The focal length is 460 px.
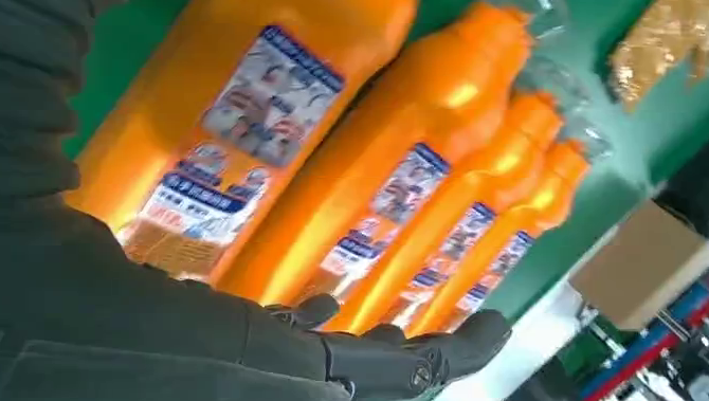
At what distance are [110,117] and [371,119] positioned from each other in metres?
0.131

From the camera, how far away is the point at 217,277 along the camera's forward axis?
248mm

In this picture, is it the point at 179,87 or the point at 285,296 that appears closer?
the point at 179,87

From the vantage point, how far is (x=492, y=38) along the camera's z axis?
26.3 cm

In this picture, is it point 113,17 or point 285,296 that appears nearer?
point 113,17

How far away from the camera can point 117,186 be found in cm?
20.3

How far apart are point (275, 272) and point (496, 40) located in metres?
0.191

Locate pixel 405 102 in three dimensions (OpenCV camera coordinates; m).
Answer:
(0.030, -0.056, 0.262)

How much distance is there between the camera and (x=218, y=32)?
7.40 inches

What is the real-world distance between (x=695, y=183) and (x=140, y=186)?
843mm

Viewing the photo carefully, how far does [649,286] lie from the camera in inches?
29.34

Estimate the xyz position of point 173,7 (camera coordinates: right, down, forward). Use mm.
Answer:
(-79, -84, 208)

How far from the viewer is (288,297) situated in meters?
0.295

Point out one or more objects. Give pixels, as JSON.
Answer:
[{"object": "labels", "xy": [260, 116]}]

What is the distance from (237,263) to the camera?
29.3 cm

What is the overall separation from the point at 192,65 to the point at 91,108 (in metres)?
0.067

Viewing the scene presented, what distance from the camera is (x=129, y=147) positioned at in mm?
200
